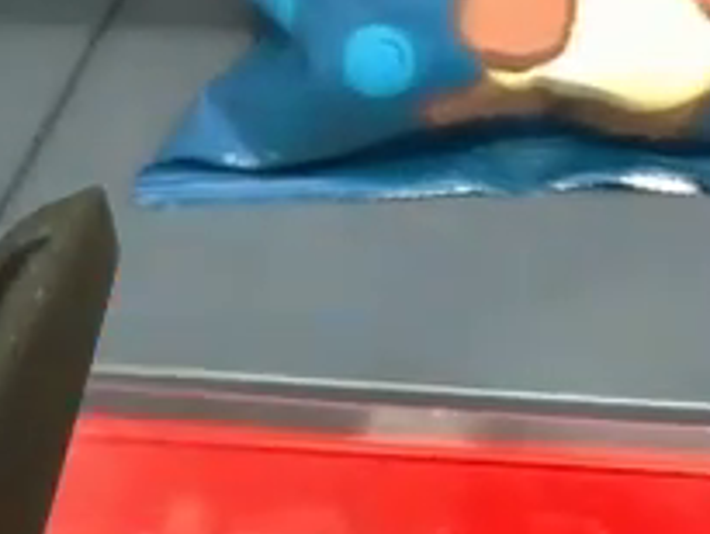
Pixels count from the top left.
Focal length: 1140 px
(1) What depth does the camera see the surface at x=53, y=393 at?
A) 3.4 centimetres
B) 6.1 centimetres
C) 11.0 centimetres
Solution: C
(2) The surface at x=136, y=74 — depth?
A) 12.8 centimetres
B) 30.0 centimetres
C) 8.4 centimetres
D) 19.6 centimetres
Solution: B
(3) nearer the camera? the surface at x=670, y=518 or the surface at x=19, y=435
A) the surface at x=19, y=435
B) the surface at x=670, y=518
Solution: A
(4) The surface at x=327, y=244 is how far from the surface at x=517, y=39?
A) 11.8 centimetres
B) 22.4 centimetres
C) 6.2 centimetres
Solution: C
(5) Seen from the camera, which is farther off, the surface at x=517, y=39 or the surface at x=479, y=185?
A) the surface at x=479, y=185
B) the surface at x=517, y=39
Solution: A
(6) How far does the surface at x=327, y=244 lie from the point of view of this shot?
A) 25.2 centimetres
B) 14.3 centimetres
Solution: A
